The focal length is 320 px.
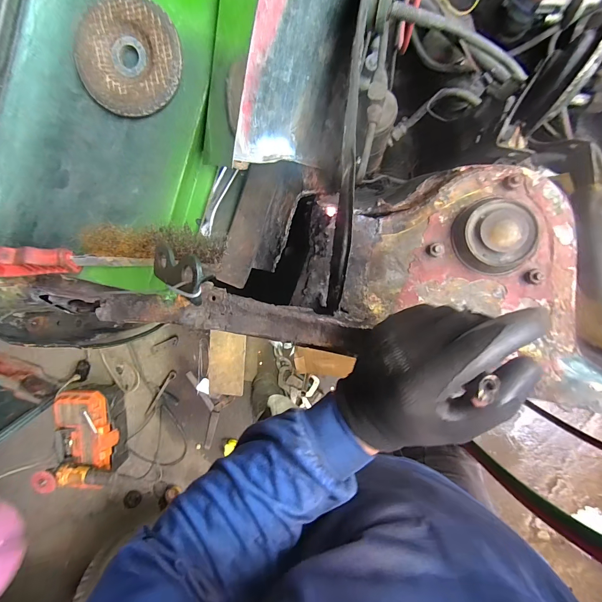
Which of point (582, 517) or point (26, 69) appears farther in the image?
point (582, 517)

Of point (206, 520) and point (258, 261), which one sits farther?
point (258, 261)

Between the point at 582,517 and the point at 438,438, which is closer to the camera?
the point at 438,438

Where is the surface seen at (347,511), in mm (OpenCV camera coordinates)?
(44, 201, 302)

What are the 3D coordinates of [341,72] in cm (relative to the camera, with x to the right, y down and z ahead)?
(4.2, -24.6, 35.6)

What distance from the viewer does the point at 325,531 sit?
0.287m

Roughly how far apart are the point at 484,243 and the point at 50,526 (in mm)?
2044

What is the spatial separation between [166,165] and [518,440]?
1.594 meters

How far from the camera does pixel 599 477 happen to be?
4.330ft

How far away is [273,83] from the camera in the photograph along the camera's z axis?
30.3cm

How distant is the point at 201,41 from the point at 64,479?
145.6 centimetres

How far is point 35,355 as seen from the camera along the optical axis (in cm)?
148.5

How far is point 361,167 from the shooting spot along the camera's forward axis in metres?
0.425

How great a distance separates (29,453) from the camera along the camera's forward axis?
142.4 cm

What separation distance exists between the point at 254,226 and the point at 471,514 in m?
0.377

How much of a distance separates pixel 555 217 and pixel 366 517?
1.121 feet

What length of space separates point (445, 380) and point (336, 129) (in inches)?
11.60

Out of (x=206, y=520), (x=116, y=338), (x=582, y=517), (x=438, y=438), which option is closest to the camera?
(x=438, y=438)

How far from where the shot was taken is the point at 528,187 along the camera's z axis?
0.338 m

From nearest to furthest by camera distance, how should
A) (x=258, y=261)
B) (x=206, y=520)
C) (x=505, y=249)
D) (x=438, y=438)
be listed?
(x=438, y=438), (x=206, y=520), (x=505, y=249), (x=258, y=261)

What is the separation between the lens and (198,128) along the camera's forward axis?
0.266 meters

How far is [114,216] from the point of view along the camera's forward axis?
27.5 centimetres

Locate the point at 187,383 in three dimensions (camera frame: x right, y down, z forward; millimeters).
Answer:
(-498, 360, 1348)
